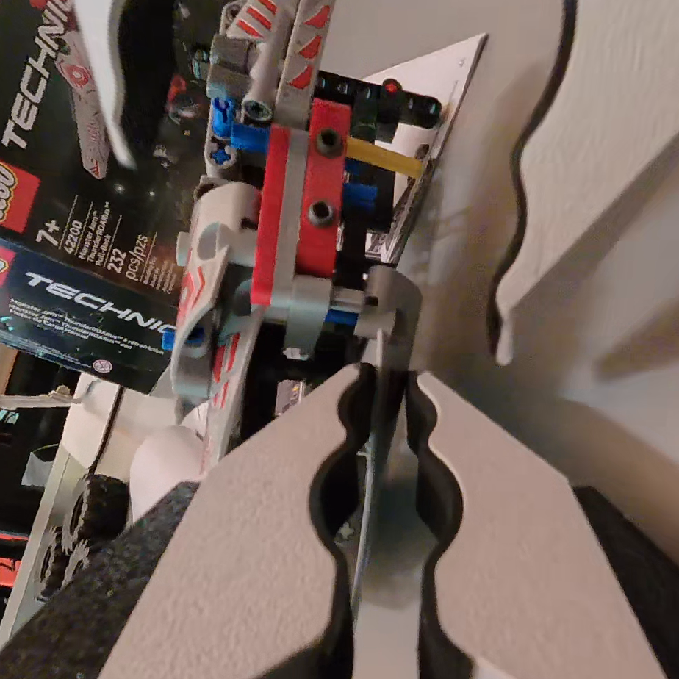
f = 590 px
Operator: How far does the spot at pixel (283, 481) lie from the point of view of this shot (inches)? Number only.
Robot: 3.8
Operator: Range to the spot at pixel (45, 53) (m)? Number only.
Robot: 0.336
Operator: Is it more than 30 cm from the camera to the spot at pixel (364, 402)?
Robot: No.
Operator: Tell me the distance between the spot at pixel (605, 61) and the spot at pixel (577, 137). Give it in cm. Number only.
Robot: 1.0
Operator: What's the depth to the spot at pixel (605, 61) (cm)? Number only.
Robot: 8.0
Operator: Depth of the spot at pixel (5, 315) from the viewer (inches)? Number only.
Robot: 14.6
